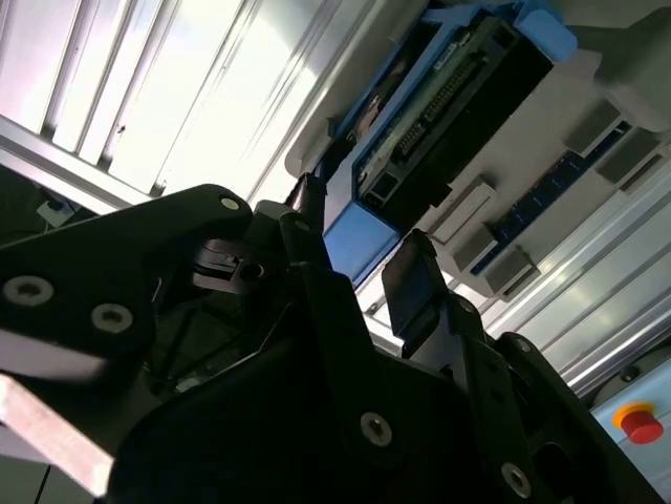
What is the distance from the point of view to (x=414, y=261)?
0.147 meters

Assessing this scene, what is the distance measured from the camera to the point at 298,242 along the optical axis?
0.360ft

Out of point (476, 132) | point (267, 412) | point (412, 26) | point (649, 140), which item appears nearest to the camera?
point (267, 412)

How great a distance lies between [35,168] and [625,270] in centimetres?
46.6

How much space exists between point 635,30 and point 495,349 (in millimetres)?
113

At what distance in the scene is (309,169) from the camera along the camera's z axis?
0.840ft

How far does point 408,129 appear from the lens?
0.134 meters

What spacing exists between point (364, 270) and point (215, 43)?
0.630 feet

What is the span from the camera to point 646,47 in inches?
5.03

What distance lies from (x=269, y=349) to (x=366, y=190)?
2.91 inches

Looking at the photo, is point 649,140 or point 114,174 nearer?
point 649,140

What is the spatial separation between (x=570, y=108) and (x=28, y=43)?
347 mm

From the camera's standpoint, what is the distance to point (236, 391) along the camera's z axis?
0.229ft

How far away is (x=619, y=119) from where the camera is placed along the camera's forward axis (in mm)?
250

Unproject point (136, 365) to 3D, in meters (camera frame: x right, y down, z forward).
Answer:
(-0.031, 0.018, 0.065)

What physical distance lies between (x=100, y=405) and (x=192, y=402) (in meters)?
0.013

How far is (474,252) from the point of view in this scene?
305 mm

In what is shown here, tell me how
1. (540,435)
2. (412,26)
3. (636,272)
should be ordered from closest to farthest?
(540,435) < (412,26) < (636,272)

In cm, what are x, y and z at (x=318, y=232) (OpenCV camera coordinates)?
(-0.5, -0.5, 12.1)

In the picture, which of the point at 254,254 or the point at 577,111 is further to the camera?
the point at 577,111

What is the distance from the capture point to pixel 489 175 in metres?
0.291

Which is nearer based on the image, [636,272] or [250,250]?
[250,250]

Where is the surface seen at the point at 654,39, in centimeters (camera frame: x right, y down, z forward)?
(9.9, -6.4, 12.6)
